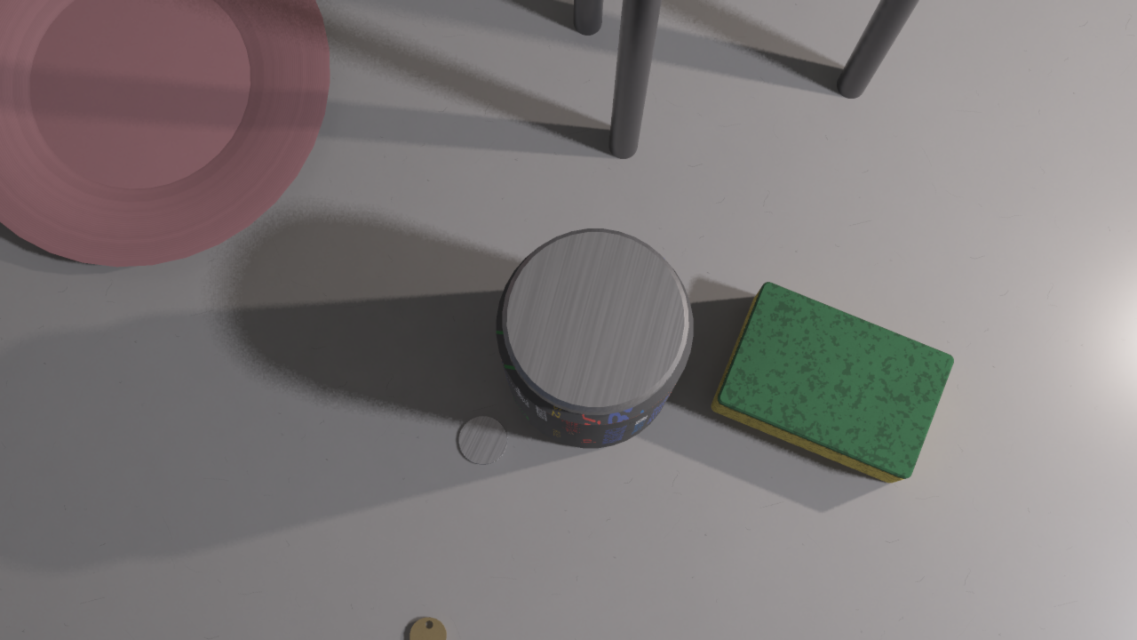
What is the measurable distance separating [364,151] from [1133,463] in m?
0.426

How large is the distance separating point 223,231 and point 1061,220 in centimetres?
43.4

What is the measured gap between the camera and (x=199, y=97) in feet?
2.661

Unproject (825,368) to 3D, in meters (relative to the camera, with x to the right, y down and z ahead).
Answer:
(0.125, 0.024, 0.752)

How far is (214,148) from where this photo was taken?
0.807 metres

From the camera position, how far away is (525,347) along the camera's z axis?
0.646 m

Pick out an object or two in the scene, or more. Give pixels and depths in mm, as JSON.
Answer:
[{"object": "sponge", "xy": [832, 383], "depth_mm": 751}]

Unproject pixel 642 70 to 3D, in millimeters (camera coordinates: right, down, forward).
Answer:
(32, -108, 671)

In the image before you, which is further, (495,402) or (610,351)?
(495,402)

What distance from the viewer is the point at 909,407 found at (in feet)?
2.456

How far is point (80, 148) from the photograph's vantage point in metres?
0.806

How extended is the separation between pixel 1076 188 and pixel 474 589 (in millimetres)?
375

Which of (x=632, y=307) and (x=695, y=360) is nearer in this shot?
(x=632, y=307)

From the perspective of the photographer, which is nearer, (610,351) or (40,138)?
(610,351)

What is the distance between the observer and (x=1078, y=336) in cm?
79.5

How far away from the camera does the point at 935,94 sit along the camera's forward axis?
81.6 cm

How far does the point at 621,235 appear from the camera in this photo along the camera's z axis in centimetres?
65.4

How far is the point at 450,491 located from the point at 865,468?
20.8 centimetres
